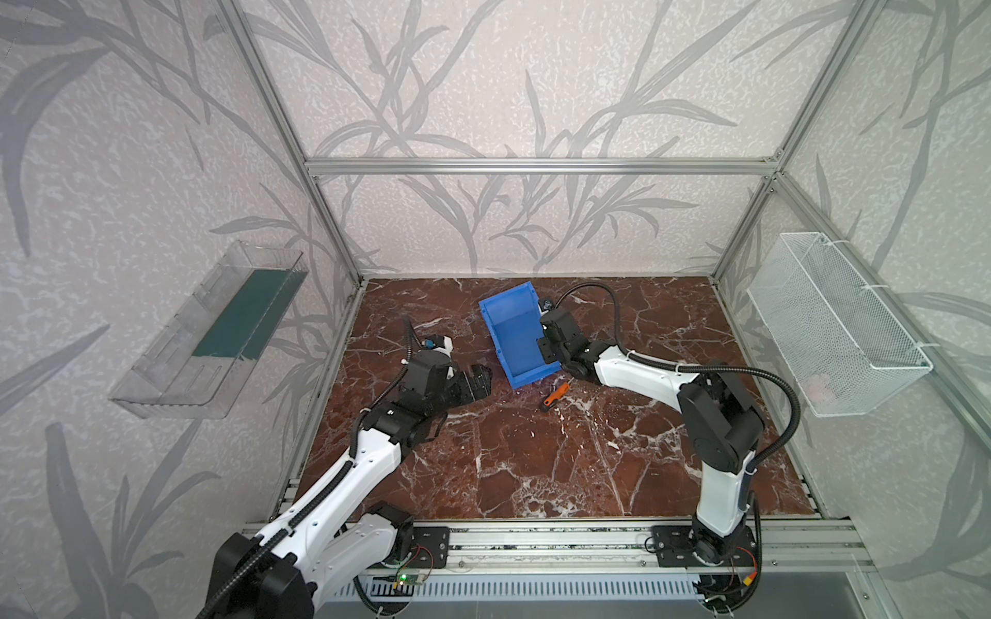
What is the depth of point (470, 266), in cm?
125.4
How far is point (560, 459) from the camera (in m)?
0.869
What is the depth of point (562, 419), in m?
0.931
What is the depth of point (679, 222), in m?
1.136
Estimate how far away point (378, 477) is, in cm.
52.1
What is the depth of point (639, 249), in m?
1.216
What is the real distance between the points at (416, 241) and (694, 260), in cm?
89.4
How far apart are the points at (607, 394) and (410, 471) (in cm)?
50.8
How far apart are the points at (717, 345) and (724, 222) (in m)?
0.370
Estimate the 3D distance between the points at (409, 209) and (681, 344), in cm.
86.2
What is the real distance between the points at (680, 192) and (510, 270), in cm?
55.5
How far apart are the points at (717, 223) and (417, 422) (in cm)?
101.8
